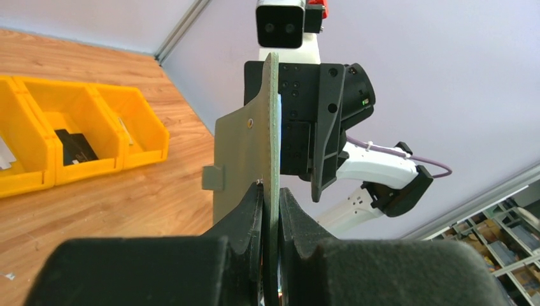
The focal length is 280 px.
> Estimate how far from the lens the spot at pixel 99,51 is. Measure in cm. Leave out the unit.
74.8
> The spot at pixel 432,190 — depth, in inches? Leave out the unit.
31.8
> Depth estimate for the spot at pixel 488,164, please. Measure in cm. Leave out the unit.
74.6
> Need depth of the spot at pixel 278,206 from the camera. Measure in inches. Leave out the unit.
4.3
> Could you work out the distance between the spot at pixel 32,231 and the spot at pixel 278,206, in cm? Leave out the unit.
45.7
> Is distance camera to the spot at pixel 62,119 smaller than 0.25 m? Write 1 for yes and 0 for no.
0
